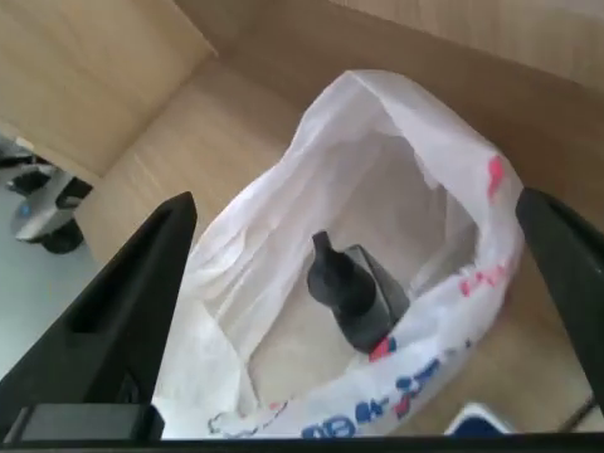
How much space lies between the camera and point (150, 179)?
57.5cm

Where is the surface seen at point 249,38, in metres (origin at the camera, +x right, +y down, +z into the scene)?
(-0.078, -0.286, 0.617)

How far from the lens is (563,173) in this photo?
1.043 feet

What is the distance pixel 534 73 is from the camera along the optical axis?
0.364 m

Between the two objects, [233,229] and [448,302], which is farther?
[233,229]

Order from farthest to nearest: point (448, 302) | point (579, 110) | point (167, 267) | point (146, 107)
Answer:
point (146, 107) > point (579, 110) > point (448, 302) > point (167, 267)

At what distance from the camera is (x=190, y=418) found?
0.278m

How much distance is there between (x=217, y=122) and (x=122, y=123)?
166 millimetres

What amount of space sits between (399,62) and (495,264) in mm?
326

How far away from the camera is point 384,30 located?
0.489m

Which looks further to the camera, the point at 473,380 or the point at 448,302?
the point at 473,380

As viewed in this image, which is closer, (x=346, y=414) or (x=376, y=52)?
(x=346, y=414)

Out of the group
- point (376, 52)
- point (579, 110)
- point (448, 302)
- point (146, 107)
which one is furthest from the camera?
point (146, 107)

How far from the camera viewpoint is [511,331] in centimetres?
28.8

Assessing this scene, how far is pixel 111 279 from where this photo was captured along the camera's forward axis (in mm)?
87

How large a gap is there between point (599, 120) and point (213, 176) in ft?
1.341

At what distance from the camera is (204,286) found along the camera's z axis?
1.242ft

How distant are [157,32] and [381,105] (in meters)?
0.438

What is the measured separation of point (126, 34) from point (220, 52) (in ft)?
0.422

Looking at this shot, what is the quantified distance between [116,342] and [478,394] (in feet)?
0.911

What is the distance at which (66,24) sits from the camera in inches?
20.32

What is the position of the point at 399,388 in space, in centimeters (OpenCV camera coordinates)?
(5.1, 8.5, 21.0)

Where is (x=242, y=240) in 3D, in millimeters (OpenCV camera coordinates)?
(-54, 13, 379)
